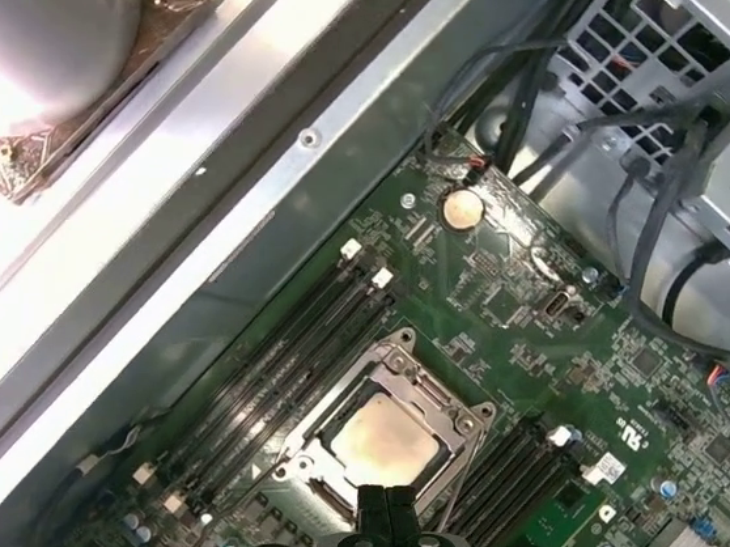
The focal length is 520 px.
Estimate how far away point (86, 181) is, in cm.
29.1
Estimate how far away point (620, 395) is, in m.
0.264
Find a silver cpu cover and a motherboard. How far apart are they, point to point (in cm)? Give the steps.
Silver cpu cover: pixel (389, 427), depth ≈ 25.5 cm
Motherboard: pixel (450, 352), depth ≈ 26.5 cm
Offset across the image ≈ 4.8 cm
Depth offset = 26.5 − 25.5 = 1.0 cm
Distance = √(offset across the image² + depth offset²) = √(4.8² + 1.0²) = 4.9 cm
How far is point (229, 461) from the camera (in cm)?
26.2
